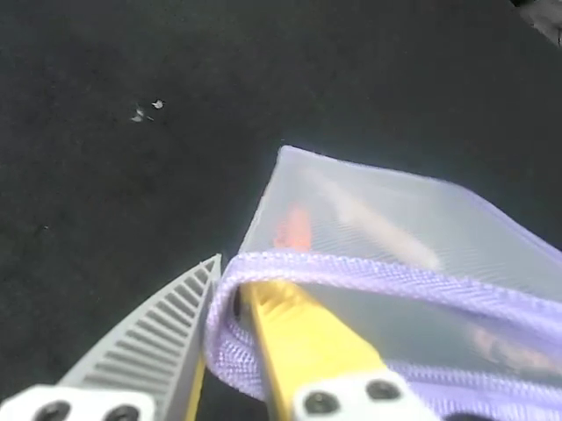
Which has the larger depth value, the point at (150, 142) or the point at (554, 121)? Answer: the point at (554, 121)
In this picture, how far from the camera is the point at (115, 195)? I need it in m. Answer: 0.27 m
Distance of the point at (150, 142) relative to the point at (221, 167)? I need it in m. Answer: 0.05 m
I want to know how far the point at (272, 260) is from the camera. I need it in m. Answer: 0.12 m
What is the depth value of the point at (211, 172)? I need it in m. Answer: 0.28 m
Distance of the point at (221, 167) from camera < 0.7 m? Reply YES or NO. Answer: YES
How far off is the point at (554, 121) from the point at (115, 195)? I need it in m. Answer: 0.35 m
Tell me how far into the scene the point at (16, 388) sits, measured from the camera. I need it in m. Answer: 0.25 m
